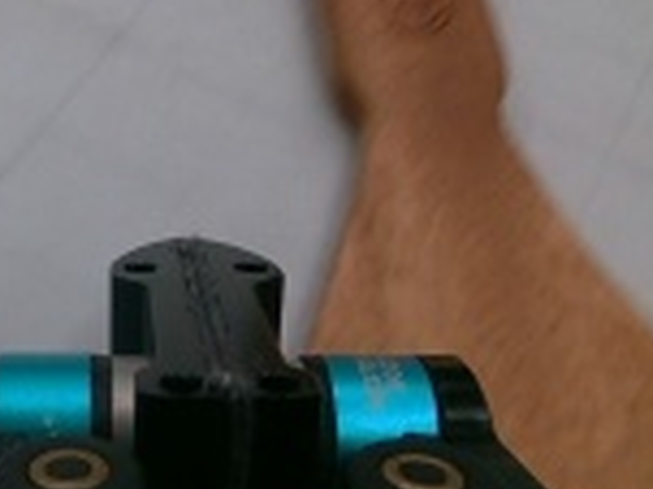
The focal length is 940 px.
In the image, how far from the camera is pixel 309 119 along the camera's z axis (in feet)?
0.473

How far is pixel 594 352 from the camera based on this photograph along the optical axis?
114 millimetres

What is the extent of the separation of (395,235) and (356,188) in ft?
0.066

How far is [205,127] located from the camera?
0.458 ft

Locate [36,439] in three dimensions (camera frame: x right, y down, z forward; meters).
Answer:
(-0.021, 0.014, 0.066)

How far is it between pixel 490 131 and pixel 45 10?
2.75 inches

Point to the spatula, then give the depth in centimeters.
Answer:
[477, 257], 11.7 centimeters

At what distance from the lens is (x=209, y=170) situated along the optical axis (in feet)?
0.446

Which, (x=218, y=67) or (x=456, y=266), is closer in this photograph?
(x=456, y=266)

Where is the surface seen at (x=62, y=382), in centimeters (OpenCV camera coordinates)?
(-2.1, 1.1, 7.3)

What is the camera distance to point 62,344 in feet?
0.385

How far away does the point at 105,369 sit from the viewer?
0.076 m

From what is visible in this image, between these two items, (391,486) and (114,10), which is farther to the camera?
(114,10)

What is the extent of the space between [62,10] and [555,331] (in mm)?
87

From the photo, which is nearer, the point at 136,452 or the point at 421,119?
the point at 136,452

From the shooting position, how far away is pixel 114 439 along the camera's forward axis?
0.236 ft

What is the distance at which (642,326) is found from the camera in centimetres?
12.4
